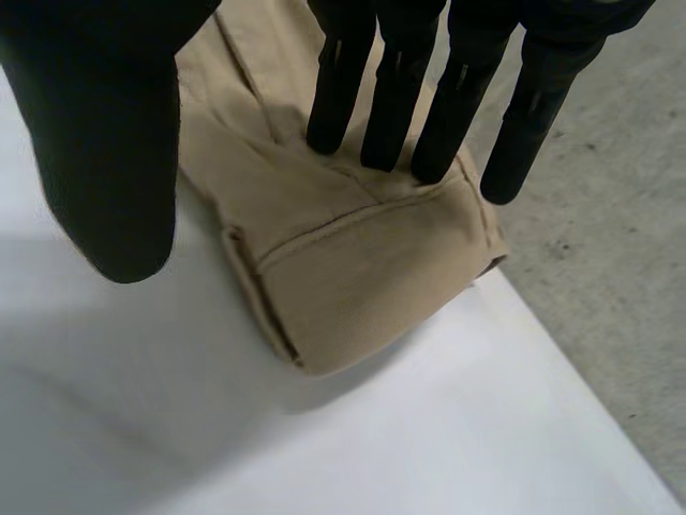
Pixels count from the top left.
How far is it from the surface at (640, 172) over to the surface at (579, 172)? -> 59 mm
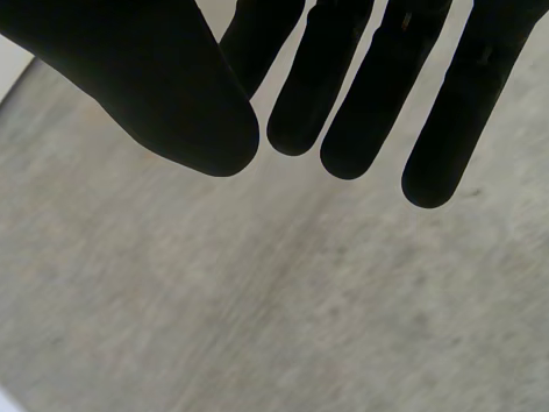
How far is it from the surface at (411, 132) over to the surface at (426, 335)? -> 260 mm
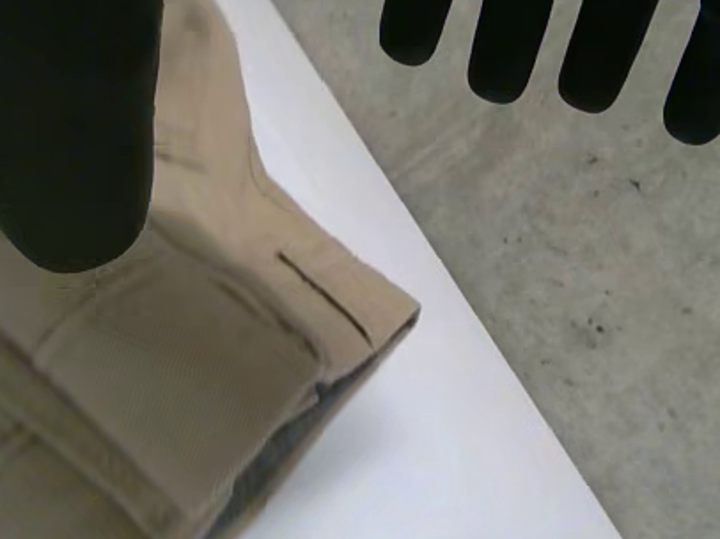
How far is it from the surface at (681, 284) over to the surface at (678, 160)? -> 96 mm
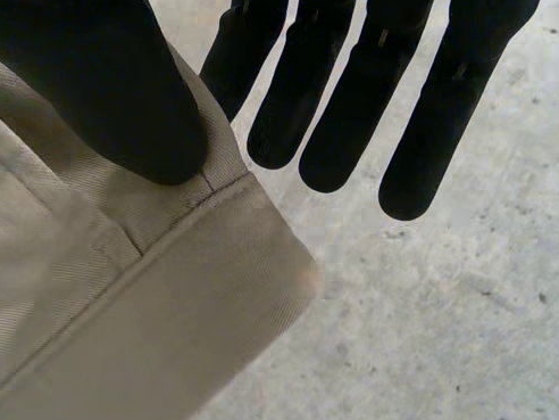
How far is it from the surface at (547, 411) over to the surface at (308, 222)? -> 272 mm
